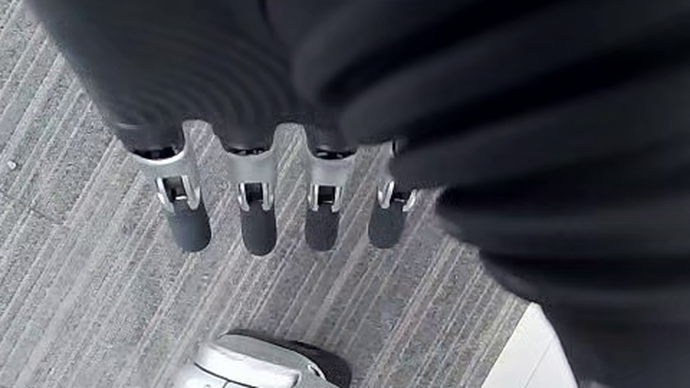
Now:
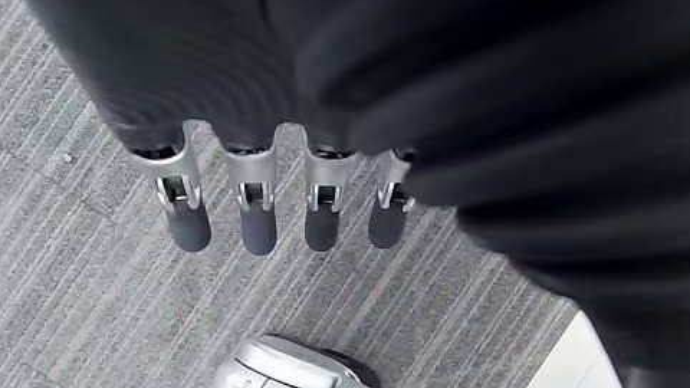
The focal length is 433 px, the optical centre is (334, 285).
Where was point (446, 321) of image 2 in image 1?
[412, 304]
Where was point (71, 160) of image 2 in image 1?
[15, 167]
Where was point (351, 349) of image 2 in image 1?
[320, 339]
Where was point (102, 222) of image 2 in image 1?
[54, 228]
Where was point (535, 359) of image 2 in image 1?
[502, 335]
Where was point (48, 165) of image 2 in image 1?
out of view
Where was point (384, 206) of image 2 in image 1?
on the gripper
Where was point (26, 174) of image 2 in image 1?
out of view
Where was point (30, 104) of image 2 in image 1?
out of view
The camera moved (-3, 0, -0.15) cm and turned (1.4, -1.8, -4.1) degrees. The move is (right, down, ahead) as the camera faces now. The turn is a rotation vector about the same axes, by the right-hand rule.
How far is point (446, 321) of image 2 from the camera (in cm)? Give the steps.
Match in image 1: (412, 304)
Lens distortion: small
With the camera's turn undone = (412, 304) rotated by (-1.4, 1.8, 4.1) degrees = (424, 321)
Parallax in x = 424 − 446 = -22 px
Pixels from centre = 424 − 334 = 90 px
Depth = (focal length × move right − pixels from centre × move ahead) / parallax = (433 × (-3) − 90 × (-0.15)) / (-22) = (-1299 − (-13.5)) / (-22) = -1285.5 / (-22) = 58.4 cm
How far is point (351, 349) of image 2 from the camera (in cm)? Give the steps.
Match in image 1: (320, 339)
Lens distortion: small
With the camera's turn undone = (320, 339) rotated by (-1.4, 1.8, 4.1) degrees = (329, 349)
Parallax in x = 329 − 351 = -22 px
Pixels from centre = 329 − 334 = -5 px
Depth = (focal length × move right − pixels from centre × move ahead) / parallax = (433 × (-3) − (-5) × (-0.15)) / (-22) = (-1299 − 0.75) / (-22) = -1299.75 / (-22) = 59.1 cm
